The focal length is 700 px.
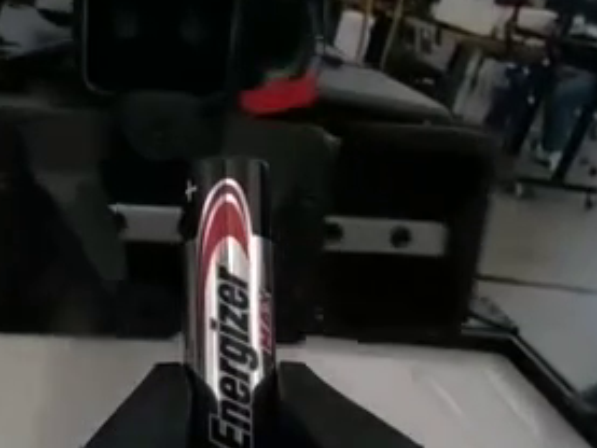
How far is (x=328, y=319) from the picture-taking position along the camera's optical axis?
20.5cm

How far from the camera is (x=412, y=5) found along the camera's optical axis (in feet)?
16.488

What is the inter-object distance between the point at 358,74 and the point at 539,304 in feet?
7.653

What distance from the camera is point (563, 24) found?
4.555 m

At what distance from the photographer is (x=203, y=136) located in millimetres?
182

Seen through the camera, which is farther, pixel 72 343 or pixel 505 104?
pixel 505 104

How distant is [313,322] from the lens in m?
0.201

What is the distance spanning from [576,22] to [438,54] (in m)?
0.874

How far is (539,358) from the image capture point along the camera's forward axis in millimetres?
659

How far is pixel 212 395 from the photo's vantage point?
9.7 centimetres

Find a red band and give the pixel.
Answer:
(227, 216)

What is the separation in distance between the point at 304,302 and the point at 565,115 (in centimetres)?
506.1

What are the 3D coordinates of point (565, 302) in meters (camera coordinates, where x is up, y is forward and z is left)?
(-0.348, 3.264, -1.122)

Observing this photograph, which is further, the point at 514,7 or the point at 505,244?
the point at 514,7

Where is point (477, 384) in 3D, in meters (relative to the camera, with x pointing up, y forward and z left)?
(-0.135, 0.615, -0.146)

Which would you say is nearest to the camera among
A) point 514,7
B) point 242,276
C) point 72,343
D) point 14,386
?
point 242,276

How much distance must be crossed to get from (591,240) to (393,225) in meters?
4.263

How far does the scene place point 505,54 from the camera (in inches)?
189.20
